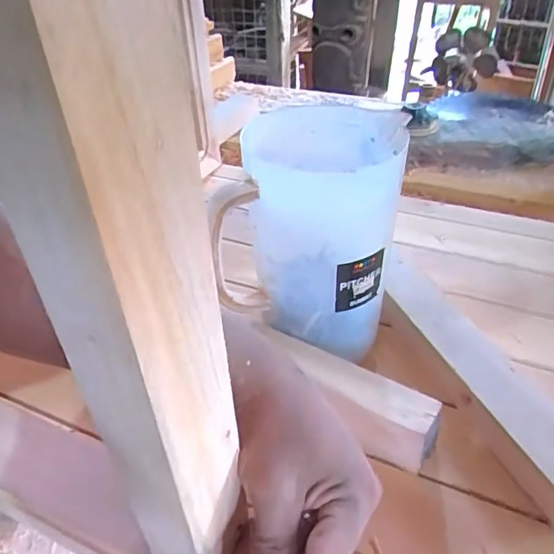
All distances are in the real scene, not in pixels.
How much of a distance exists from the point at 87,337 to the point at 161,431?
0.049 meters

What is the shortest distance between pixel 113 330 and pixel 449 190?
770mm

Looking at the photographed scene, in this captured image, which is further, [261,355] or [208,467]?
[261,355]

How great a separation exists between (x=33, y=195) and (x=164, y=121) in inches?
1.72

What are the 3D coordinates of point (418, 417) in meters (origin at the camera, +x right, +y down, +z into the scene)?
(0.107, 0.106, 0.377)

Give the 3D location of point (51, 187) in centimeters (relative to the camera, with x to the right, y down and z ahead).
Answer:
(-6.2, -2.5, 13.7)

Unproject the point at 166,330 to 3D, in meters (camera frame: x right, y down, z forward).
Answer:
(-0.040, 0.020, 0.182)

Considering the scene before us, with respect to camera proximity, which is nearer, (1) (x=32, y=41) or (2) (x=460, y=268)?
(1) (x=32, y=41)

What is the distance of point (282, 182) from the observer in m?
0.483

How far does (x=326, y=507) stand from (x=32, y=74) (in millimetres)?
245

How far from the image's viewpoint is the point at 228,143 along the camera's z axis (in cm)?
93.0

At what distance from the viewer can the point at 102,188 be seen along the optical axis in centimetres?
13.8

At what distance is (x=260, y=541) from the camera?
0.271 m

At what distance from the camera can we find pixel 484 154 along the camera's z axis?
823mm

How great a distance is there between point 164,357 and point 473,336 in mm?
385

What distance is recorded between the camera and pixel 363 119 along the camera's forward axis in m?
0.434

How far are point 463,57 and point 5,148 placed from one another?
2711 mm

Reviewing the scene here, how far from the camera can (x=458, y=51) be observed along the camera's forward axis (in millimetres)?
2370

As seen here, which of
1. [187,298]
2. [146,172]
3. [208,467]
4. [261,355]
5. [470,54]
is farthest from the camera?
[470,54]

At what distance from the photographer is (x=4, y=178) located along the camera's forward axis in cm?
14.0

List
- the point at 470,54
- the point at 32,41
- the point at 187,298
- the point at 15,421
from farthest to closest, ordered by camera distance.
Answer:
the point at 470,54, the point at 15,421, the point at 187,298, the point at 32,41

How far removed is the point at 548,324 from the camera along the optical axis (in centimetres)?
53.2

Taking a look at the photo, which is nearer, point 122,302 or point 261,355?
point 122,302
